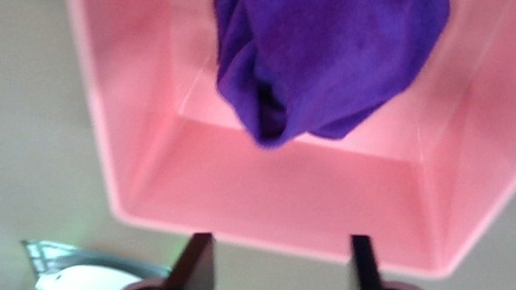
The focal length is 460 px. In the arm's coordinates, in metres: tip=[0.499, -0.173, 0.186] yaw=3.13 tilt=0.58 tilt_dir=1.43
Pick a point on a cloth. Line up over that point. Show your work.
Cloth: pixel (330, 55)
Spot straight below the gripper: (313, 43)
Gap right in the image ~ 0.010 m
Gap up in the image ~ -0.006 m
Image right, in the arm's axes = (cos(yaw), sin(yaw)) = (cos(3.13), sin(3.13)) = (-1.000, 0.012)
Image up, in the arm's axes = (-sin(yaw), cos(yaw)) = (-0.012, -1.000)
Move = gap right * image right + gap up * image up = 0.010 * (-1.000, 0.012) + (-0.006) * (-0.012, -1.000) = (-0.010, 0.006) m
New position = tip + move = (0.499, -0.173) + (-0.010, 0.006) = (0.489, -0.167) m
Length of the move = sqrt((-0.010)**2 + 0.006**2) = 0.012 m
Lined up already (within 0.02 m)? 0.012 < 0.02, so yes
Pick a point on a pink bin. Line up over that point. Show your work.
Pink bin: pixel (288, 222)
Spot straight below the gripper: (313, 43)
Gap right in the image ~ -0.016 m
Gap up in the image ~ -0.139 m
Image right, in the arm's axes = (cos(yaw), sin(yaw)) = (cos(3.13), sin(3.13)) = (-1.000, 0.012)
Image up, in the arm's axes = (-sin(yaw), cos(yaw)) = (-0.012, -1.000)
Move = gap right * image right + gap up * image up = -0.016 * (-1.000, 0.012) + (-0.139) * (-0.012, -1.000) = (0.018, 0.139) m
New position = tip + move = (0.499, -0.173) + (0.018, 0.139) = (0.517, -0.034) m
Length of the move = sqrt(0.018**2 + 0.139**2) = 0.140 m
Lined up already (within 0.02 m)? 0.140 >= 0.02, so no
